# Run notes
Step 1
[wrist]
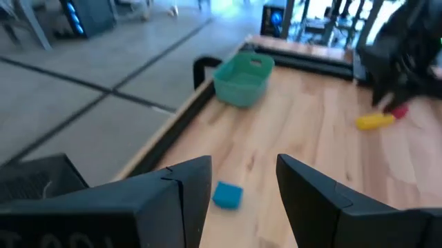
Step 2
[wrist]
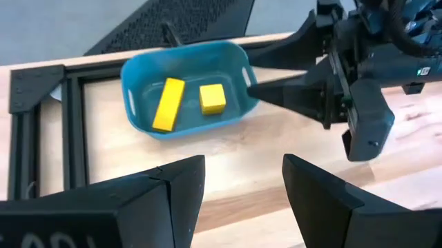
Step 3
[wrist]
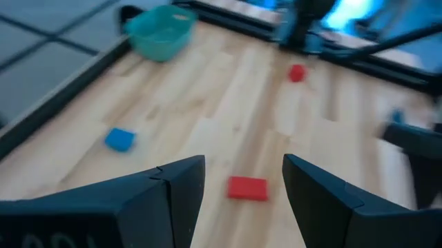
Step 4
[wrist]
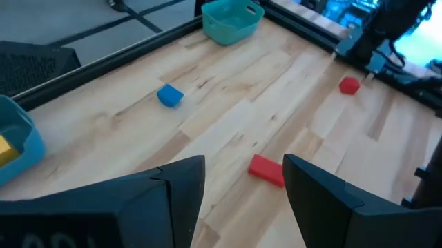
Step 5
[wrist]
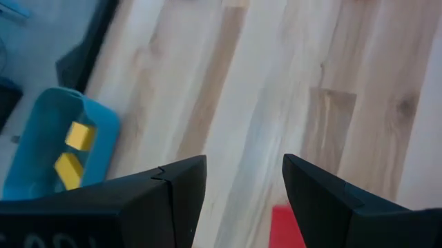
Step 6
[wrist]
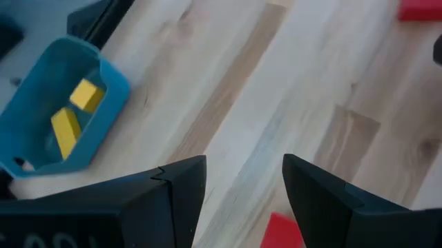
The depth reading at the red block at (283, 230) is 191 mm.
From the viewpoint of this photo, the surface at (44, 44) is 1838 mm away.
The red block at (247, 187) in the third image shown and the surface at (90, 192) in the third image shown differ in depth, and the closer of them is the surface at (90, 192) in the third image shown.
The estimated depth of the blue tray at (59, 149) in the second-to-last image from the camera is 317 mm.
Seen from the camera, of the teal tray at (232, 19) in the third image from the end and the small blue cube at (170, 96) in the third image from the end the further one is the teal tray.
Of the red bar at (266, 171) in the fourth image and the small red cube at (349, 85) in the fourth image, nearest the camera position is the red bar.
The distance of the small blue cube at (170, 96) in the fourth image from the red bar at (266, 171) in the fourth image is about 214 mm.
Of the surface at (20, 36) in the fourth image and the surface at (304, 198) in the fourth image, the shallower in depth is the surface at (304, 198) in the fourth image.
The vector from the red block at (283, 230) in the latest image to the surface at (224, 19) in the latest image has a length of 244 mm.
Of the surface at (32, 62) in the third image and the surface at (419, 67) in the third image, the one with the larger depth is the surface at (32, 62) in the third image.
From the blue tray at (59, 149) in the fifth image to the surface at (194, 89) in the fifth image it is 221 mm.
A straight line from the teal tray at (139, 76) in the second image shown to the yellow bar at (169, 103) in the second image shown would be 53 mm long.
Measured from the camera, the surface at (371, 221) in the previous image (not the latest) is 50 mm away.
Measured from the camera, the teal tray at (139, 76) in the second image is 295 mm away.
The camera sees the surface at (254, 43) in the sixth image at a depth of 256 mm.
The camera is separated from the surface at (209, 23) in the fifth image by 279 mm.
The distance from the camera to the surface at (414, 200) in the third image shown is 258 mm.
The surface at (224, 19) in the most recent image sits 277 mm from the camera.
